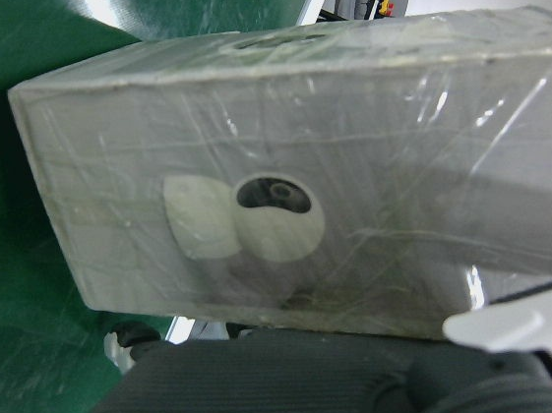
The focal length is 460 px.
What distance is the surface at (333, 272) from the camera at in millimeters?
190 millimeters.
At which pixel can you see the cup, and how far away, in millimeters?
No cup in view.
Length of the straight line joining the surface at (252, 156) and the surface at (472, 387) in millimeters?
105 millimeters.
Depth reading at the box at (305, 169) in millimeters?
167 millimeters.
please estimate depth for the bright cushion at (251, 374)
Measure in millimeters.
No bright cushion visible.
